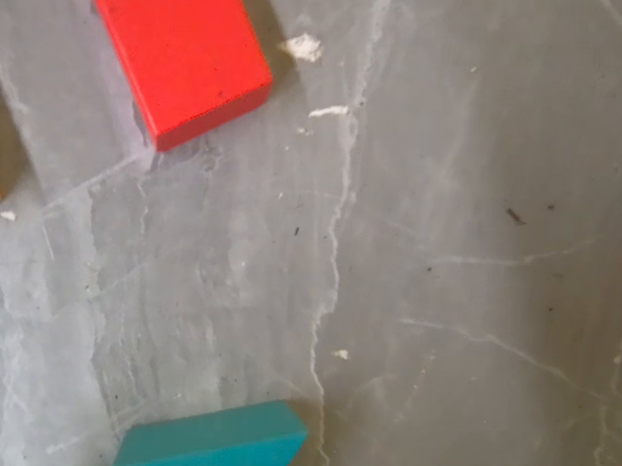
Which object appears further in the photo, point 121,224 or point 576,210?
point 576,210

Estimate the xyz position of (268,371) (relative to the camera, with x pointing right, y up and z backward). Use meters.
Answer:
(-0.011, -0.034, -0.123)

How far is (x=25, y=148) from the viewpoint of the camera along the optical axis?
0.357 ft

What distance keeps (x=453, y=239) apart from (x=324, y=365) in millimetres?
48

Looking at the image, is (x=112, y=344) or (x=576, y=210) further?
(x=576, y=210)

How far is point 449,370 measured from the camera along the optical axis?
13.9cm

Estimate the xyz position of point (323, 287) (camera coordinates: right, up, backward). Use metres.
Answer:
(0.003, -0.014, -0.130)

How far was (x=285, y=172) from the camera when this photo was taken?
130mm

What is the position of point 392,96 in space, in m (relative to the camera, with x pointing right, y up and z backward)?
(0.019, 0.033, -0.141)

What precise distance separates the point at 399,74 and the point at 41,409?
0.13m

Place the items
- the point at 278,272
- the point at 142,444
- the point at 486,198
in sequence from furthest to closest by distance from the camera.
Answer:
the point at 486,198 > the point at 278,272 > the point at 142,444

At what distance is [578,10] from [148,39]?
0.12 meters

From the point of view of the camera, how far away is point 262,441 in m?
0.10

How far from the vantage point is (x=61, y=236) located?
0.358 ft

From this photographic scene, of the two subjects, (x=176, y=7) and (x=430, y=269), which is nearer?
(x=176, y=7)

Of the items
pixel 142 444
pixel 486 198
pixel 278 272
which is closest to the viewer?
pixel 142 444

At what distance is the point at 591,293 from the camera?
0.507 ft

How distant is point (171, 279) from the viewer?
0.12 metres

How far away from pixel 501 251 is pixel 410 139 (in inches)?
1.50

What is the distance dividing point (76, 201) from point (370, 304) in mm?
83

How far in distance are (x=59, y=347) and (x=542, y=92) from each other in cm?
14.5

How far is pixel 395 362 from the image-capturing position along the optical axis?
135mm

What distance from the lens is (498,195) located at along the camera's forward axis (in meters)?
0.15
